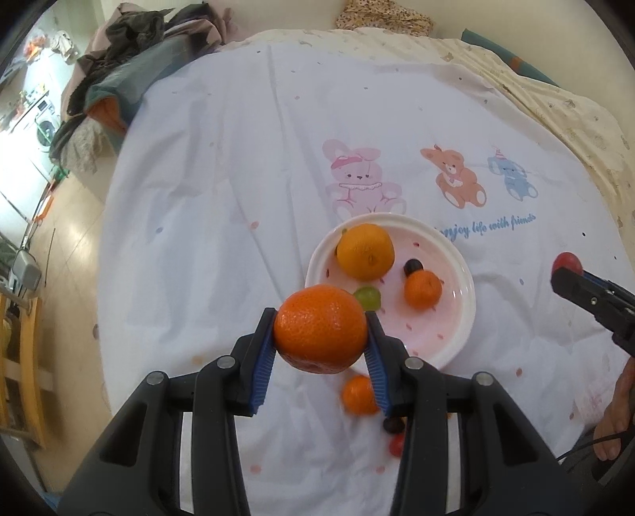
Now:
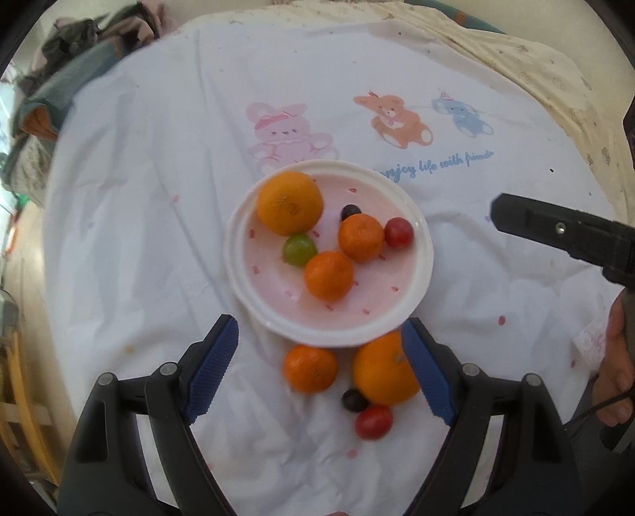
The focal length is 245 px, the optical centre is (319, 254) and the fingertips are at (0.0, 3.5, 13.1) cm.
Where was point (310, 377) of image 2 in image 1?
[366, 403]
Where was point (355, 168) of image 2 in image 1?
[421, 226]
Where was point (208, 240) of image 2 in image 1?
[287, 272]
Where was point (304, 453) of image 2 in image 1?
[342, 465]
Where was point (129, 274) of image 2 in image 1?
[203, 289]
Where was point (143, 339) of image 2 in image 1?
[214, 353]
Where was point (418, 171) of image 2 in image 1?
[471, 232]
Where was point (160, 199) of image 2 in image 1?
[238, 221]
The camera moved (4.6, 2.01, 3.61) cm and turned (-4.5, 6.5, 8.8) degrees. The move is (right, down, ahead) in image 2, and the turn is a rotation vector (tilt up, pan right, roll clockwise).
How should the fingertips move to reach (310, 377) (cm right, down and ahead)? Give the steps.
In image 1: (366, 403)
Lens distortion: too large to triangulate
Estimated depth ~ 16.6 cm
Right of the camera ~ -0.6 cm
Down from the camera ~ 9.1 cm
From the fingertips = (right, down, depth) - fingertips = (-0.6, 9.1, 16.6) - (0.0, 3.5, 13.1) = (-0.6, 5.6, 3.5) cm
Between the fingers? no
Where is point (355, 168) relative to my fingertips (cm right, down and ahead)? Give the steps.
In image 1: (421, 226)
Lens distortion: too large to triangulate
Estimated depth ~ 26.2 cm
Right of the camera ~ 4.1 cm
Down from the camera ~ -9.7 cm
From the fingertips = (right, down, depth) - fingertips = (4.1, -9.7, 26.2) - (0.0, 3.5, 13.1) = (4.1, -13.2, 13.1) cm
Between the fingers? no
